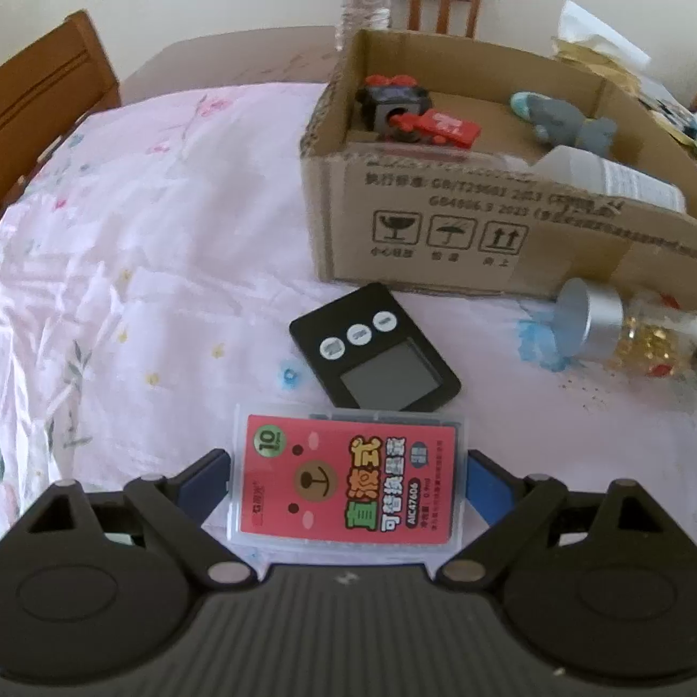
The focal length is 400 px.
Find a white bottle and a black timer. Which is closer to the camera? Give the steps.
White bottle: at (614, 175), depth: about 14.3 cm
Black timer: at (376, 349), depth: about 17.6 cm
Compare the depths: 14.3 < 17.6
Answer: white bottle
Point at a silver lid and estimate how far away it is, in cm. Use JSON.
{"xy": [613, 332], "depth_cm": 15.2}
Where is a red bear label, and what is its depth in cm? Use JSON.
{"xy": [349, 477], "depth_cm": 13.0}
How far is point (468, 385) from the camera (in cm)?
17.7
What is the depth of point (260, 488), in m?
0.130
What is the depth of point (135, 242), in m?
0.215
